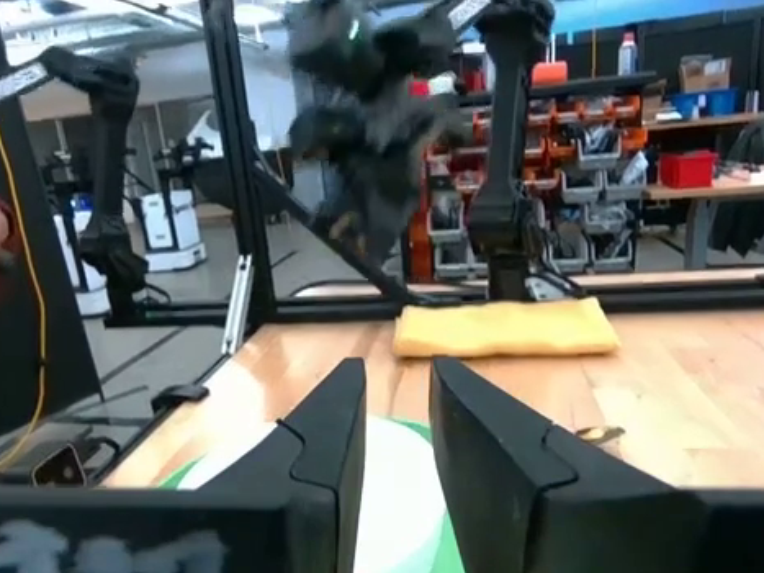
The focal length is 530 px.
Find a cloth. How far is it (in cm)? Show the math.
Position in the image: (507, 328)
Edges: (394, 334), (611, 325)
Apparent span = √((611 - 394)² + (334 - 325)²) = 217 px
True span ≈ 24.5 cm
Depth = focal length · true span / apparent span = 530 · 24.5 / 217 = 59.8 cm
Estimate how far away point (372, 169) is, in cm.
44.5
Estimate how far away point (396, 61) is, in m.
0.483
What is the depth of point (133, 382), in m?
2.667
